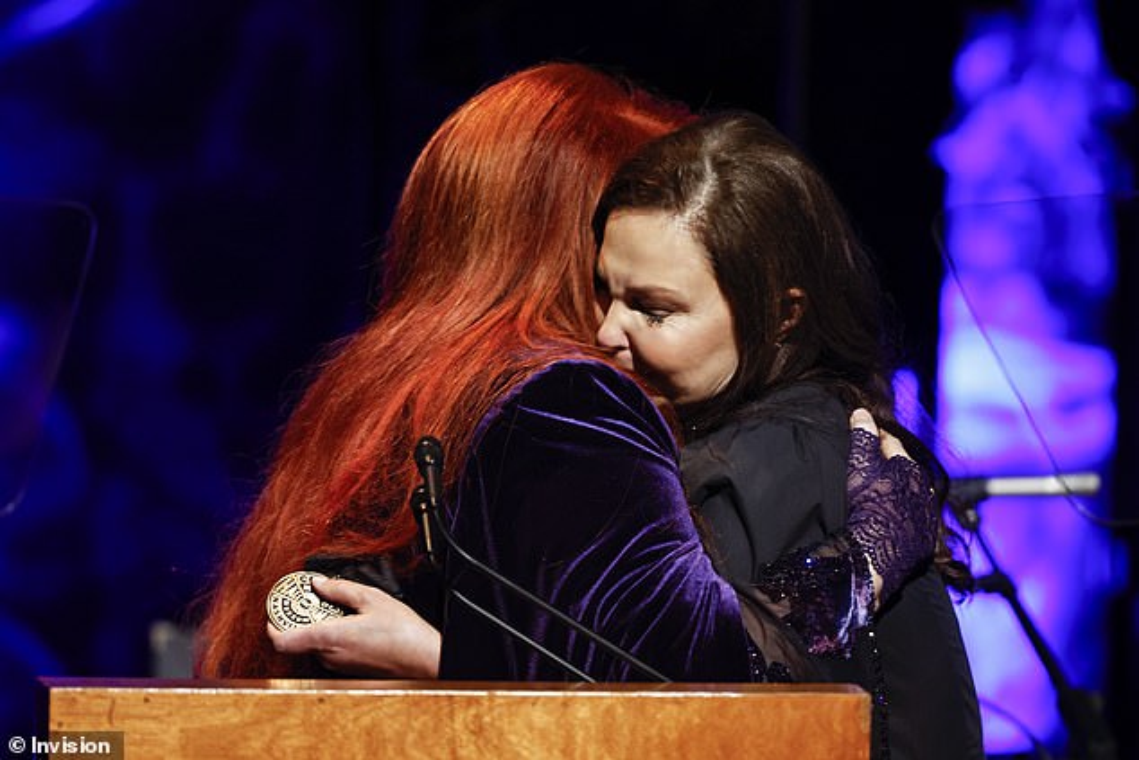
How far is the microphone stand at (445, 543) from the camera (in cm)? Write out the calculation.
Opposite edges: (424, 437), (661, 683)
Actual size across the line of sight ≈ 31.5 cm
Size in pixels = √((661 − 424)² + (683 − 437)²) = 342 px
Focal length ≈ 6850 px
Depth = focal length × actual size ÷ size in pixels = 6850 × 31.5 ÷ 342 = 630.9 cm
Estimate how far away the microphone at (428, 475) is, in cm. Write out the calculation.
Opposite edges: (432, 436), (432, 505)
Actual size across the line of sight ≈ 6.3 cm
Size in pixels = 505 − 436 = 69 px
Depth = focal length × actual size ÷ size in pixels = 6850 × 6.3 ÷ 69 = 625.4 cm
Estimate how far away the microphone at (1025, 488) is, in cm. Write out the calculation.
Opposite edges: (949, 490), (1102, 484)
Actual size across the line of sight ≈ 18.8 cm
Size in pixels = √((1102 − 949)² + (490 − 484)²) = 153 px
Depth = focal length × actual size ÷ size in pixels = 6850 × 18.8 ÷ 153 = 841.7 cm
